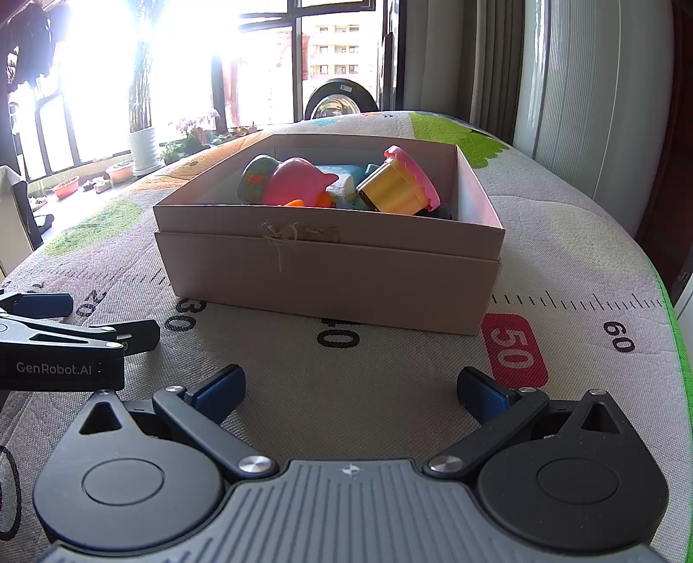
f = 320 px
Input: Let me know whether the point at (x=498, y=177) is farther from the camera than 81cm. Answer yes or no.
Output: No
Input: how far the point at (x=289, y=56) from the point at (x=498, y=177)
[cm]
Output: 252.4
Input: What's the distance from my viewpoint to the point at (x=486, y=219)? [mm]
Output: 163
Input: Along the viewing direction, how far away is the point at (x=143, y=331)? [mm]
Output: 156
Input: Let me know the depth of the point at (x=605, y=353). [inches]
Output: 6.3
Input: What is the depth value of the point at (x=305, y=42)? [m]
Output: 2.016
